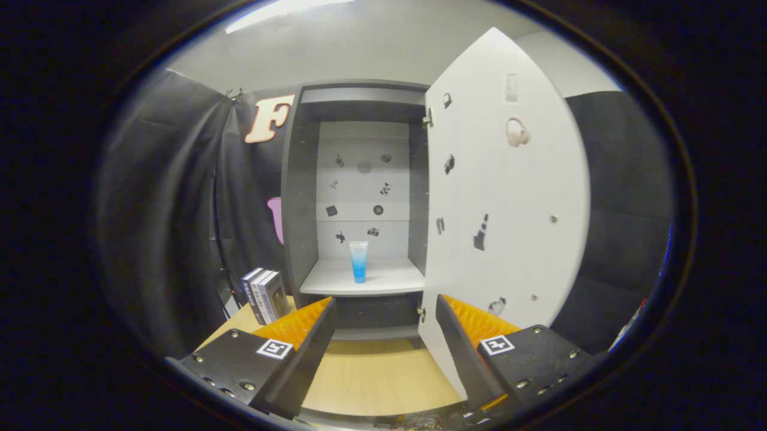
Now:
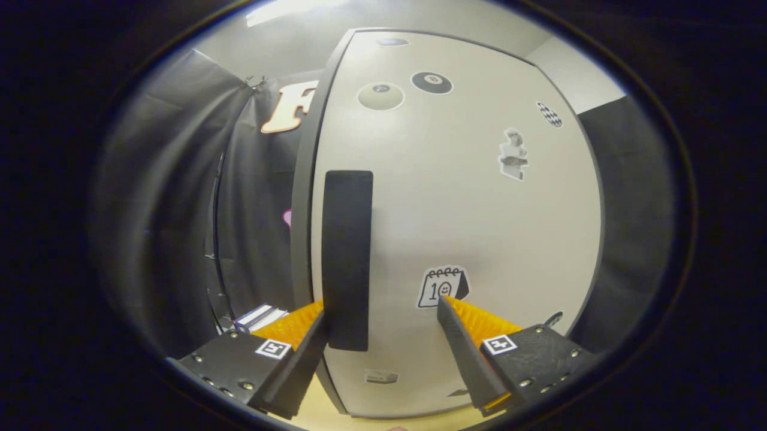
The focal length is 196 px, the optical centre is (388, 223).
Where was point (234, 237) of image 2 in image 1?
[232, 221]
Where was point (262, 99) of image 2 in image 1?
[241, 110]
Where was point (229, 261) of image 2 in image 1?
[228, 241]
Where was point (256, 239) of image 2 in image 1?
[248, 221]
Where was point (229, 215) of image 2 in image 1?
[227, 206]
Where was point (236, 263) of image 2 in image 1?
[234, 240]
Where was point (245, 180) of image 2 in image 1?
[237, 179]
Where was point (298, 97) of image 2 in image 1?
[271, 112]
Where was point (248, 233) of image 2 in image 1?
[242, 218]
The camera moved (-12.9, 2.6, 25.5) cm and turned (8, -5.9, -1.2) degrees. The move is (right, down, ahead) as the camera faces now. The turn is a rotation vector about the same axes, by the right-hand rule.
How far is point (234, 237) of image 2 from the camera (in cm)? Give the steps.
Same point in image 1: (232, 221)
Lens distortion: too large to triangulate
Estimated depth ≈ 54.2 cm
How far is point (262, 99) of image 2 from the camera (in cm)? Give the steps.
Same point in image 1: (241, 110)
Lens distortion: too large to triangulate
Estimated depth ≈ 54.5 cm
